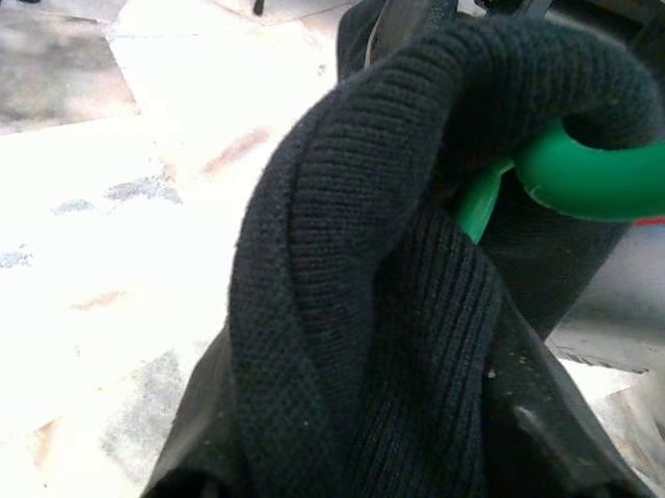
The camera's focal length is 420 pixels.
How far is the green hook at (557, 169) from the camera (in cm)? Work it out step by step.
Real size ≈ 1.3 cm
Endpoints: (551, 125), (564, 214)
Size in the image = √((564 - 551)² + (214 - 125)²) = 90 px
Depth = focal length × real size / size in the image = 420 × 1.3 / 90 = 6.1 cm
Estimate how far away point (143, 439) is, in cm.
68.1
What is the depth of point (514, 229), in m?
0.09
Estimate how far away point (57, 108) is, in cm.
85.7
